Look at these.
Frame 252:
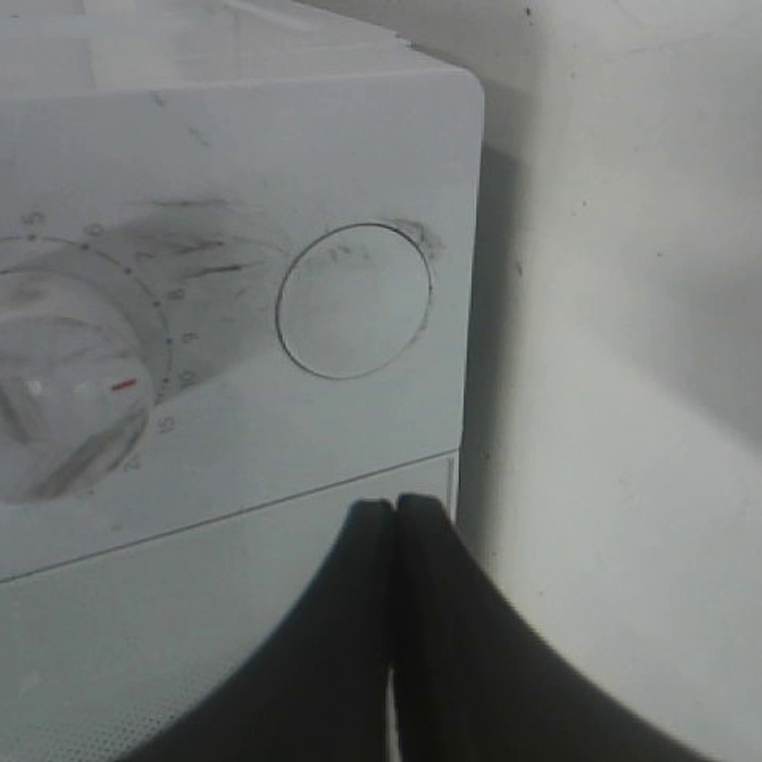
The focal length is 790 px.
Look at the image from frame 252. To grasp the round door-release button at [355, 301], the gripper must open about 3.5 centimetres.
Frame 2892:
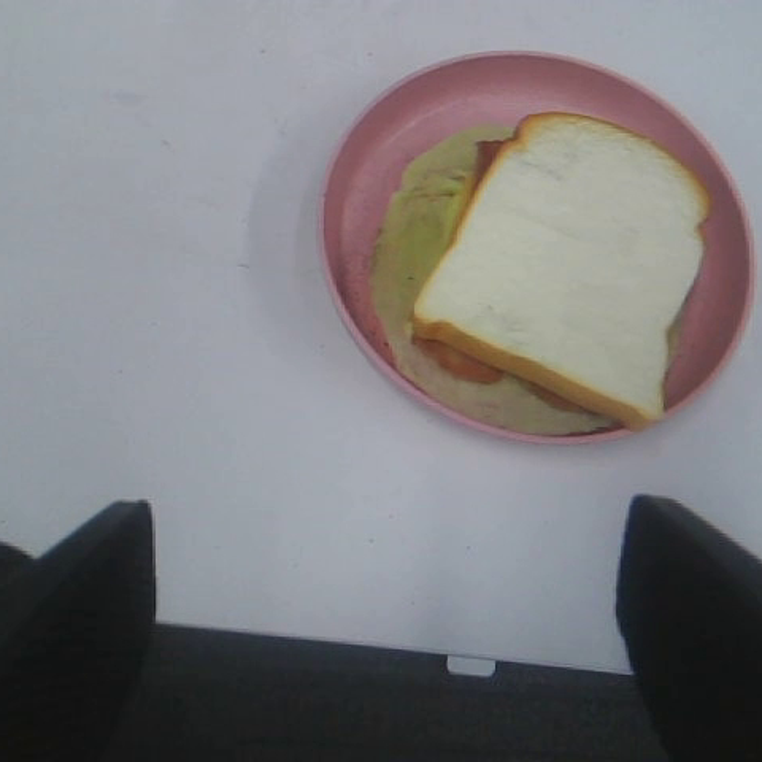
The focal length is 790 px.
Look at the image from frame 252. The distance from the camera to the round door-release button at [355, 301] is 16.6 centimetres.
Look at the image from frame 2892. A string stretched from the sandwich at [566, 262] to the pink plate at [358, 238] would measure 10.4 centimetres.
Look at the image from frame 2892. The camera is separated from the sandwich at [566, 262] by 34.4 centimetres.
